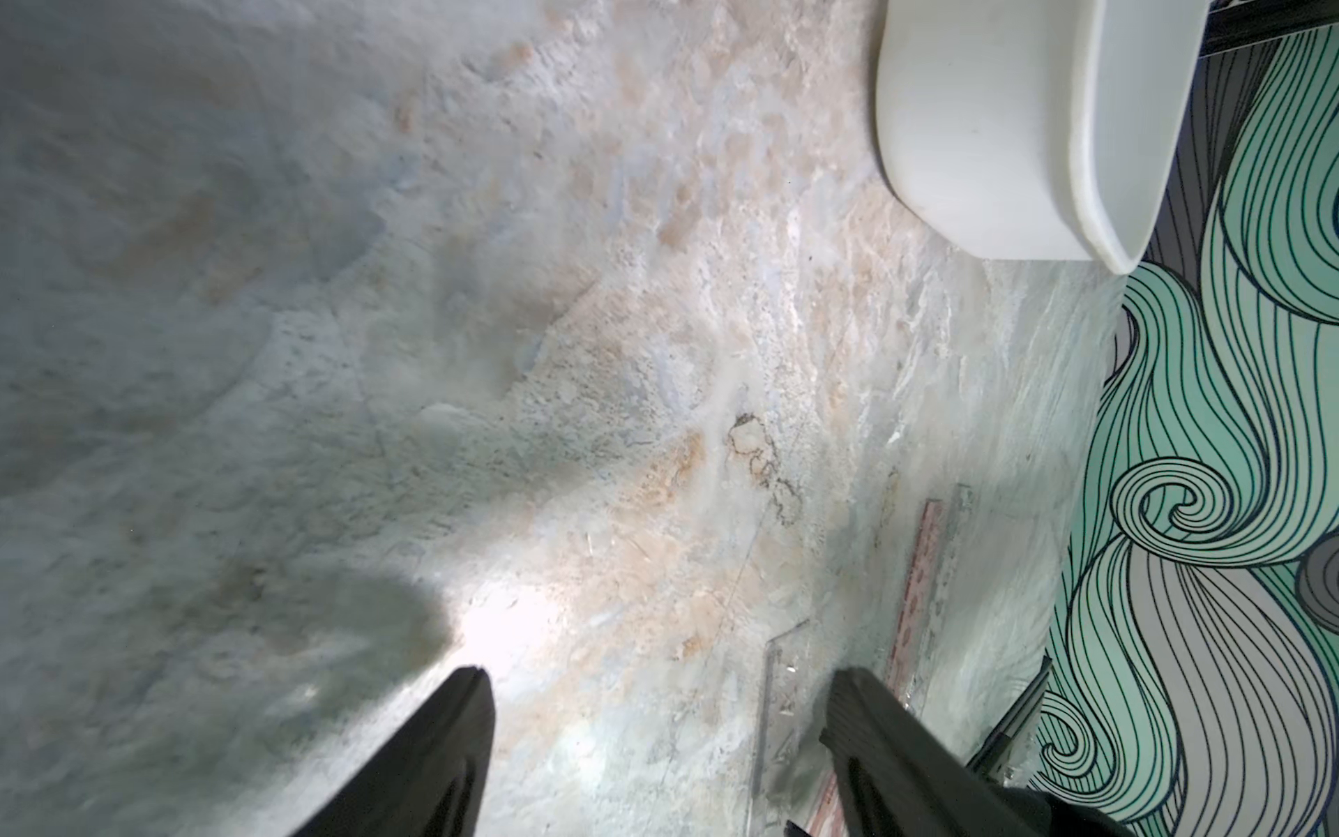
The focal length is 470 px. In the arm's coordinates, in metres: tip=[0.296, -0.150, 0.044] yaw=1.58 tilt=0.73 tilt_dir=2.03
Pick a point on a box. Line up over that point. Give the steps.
Box: at (1000, 146)
Spot straight below the gripper: (570, 609)
Error right in the picture ≈ 0.126 m
Error up in the picture ≈ 0.121 m
Picture right, in the arm's axes = (cos(yaw), sin(yaw)) = (cos(1.58), sin(1.58)) = (-0.009, 1.000)
Picture up, in the arm's axes = (-sin(yaw), cos(yaw)) = (-1.000, -0.009)
Move = error right × picture right + error up × picture up = 0.126 × (-0.009, 1.000) + 0.121 × (-1.000, -0.009) = (-0.122, 0.125) m
Target = tip + move = (0.296, -0.150) + (-0.122, 0.125) = (0.174, -0.025) m
Distance to move = √((-0.122)² + 0.125²) = 0.175 m
Lined up to begin with (within 0.02 m)? 0.175 ≥ 0.02, so no
